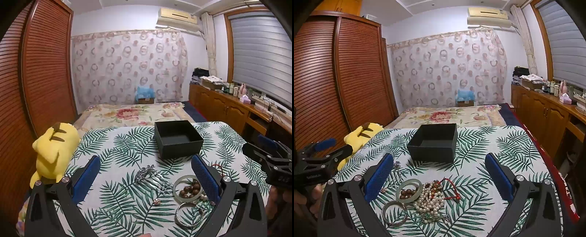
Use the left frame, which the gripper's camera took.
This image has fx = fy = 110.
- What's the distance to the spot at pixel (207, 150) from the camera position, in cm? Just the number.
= 33.1
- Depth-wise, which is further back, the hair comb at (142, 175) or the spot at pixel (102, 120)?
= spot at pixel (102, 120)
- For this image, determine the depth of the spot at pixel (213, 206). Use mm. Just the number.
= 165
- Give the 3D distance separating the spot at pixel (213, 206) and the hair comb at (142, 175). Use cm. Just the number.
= 19.7
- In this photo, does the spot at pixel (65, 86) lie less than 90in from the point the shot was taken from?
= Yes
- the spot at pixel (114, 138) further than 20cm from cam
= Yes
